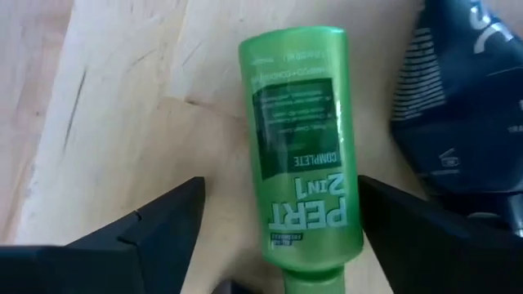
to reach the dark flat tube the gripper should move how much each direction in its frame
57 mm to the right / 41 mm up / 9 mm back.

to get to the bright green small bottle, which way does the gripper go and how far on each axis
3 mm to the right / 29 mm up / 18 mm back.

